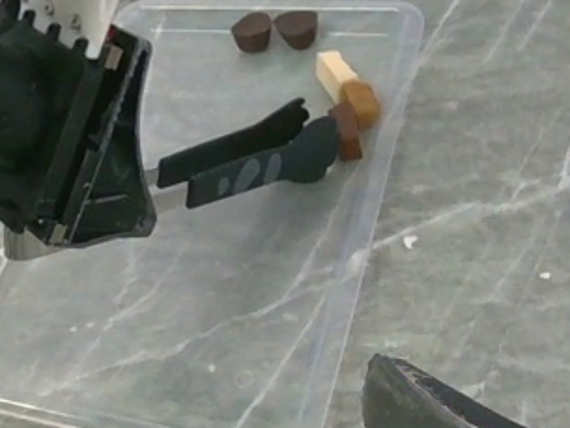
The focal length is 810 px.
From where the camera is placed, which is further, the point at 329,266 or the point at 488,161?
the point at 488,161

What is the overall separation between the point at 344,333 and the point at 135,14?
37.1 cm

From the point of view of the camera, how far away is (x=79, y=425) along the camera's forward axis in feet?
1.431

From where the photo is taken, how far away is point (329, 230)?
1.676 ft

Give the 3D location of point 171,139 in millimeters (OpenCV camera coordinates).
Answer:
(-83, -54, 584)

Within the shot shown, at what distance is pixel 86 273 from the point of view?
510 millimetres

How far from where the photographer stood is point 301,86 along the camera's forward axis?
1.985 feet

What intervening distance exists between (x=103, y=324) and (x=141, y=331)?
26mm

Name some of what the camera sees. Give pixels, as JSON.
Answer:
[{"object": "clear tray", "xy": [178, 354]}]

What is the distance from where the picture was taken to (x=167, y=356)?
1.515 ft

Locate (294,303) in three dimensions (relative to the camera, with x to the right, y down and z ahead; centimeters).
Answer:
(0.4, 5.3, 47.7)

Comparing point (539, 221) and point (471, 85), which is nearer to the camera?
point (539, 221)

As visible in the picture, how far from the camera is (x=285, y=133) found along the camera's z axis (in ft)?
1.628

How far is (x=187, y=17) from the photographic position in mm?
679

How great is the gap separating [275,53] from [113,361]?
284mm

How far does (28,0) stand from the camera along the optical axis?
0.344 meters

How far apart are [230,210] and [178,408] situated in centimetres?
14.6
